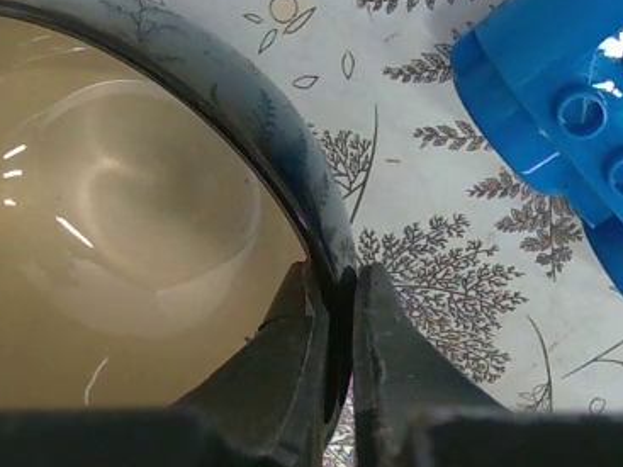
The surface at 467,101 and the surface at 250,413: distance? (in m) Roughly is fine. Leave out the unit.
0.10
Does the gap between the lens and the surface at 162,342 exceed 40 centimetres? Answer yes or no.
no
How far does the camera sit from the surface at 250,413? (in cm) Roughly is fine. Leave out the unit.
8
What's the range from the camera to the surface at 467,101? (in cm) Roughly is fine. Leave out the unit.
15
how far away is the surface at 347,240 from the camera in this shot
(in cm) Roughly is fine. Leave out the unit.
14
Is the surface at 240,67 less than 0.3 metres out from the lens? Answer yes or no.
yes
